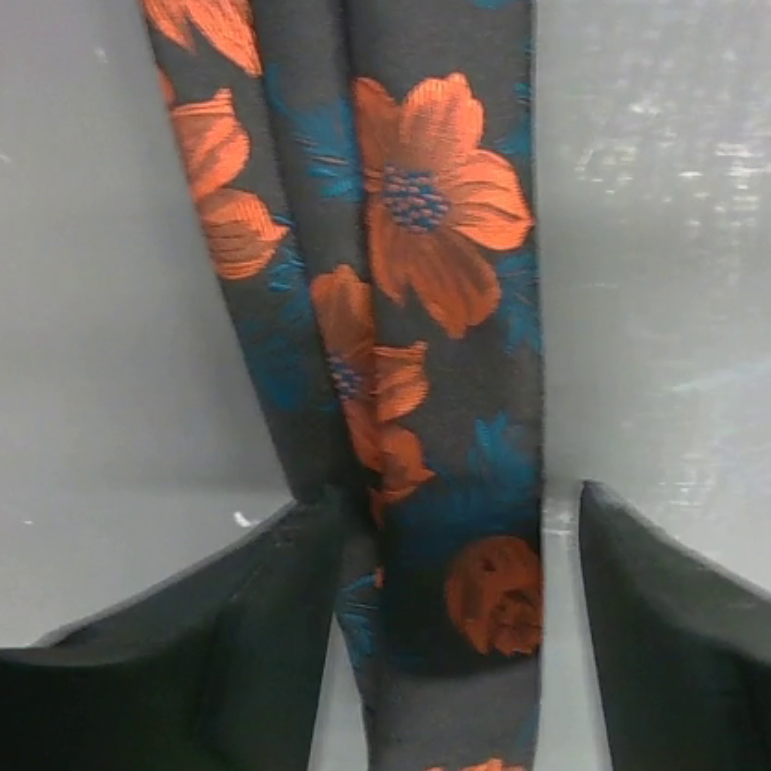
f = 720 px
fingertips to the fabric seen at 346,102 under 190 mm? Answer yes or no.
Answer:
Yes
